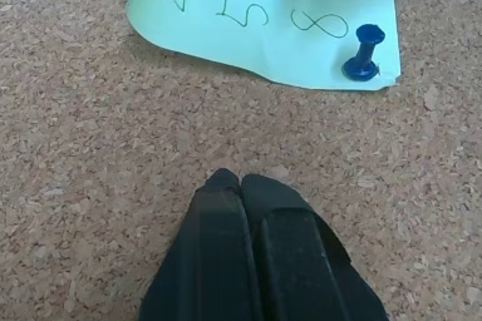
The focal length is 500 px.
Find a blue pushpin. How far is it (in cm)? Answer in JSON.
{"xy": [362, 59], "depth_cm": 12.4}
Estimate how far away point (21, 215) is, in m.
0.103
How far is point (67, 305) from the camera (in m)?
0.093
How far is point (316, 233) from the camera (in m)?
0.076
